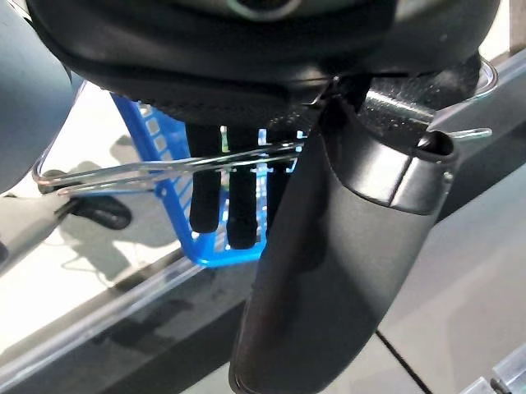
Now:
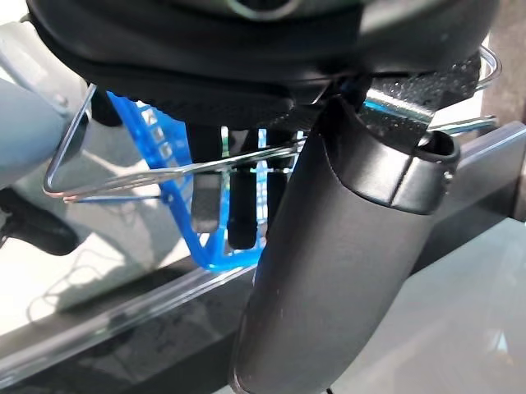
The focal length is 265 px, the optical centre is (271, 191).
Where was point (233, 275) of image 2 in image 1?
hidden
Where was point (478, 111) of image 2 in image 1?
[507, 26]
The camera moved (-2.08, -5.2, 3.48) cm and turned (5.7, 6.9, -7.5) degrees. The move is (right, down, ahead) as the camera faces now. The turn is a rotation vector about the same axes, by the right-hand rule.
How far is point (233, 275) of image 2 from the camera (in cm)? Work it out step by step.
Same point in image 1: hidden, so can't triangulate
Depth ≈ 52.9 cm
